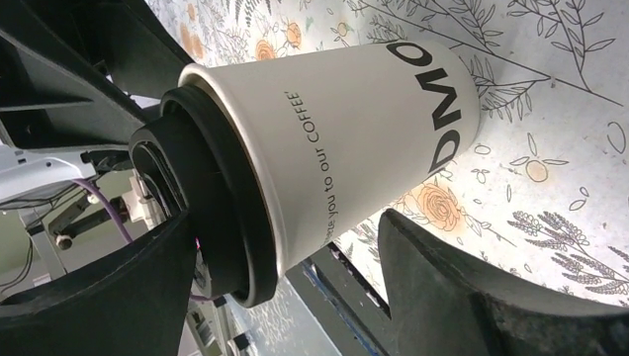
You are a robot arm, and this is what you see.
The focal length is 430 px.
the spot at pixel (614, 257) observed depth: 16 centimeters
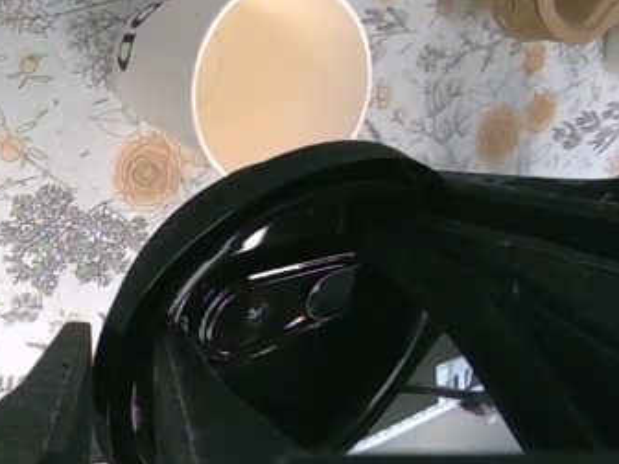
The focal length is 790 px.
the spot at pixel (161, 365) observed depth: 12 centimeters
